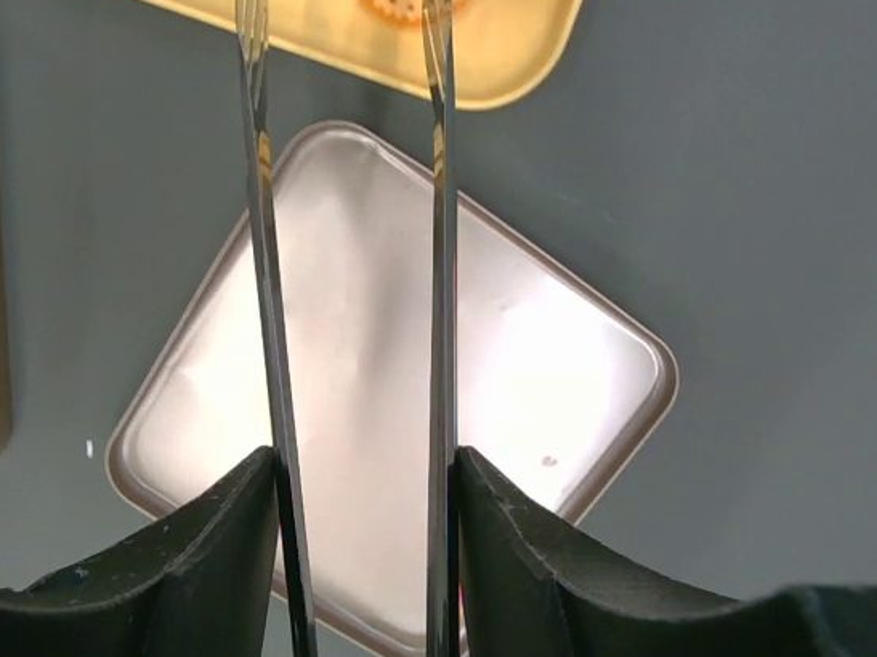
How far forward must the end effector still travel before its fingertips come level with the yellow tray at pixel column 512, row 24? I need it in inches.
Estimated 6.8in.

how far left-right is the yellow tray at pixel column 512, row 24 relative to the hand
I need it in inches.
2.1in to the right, approximately.

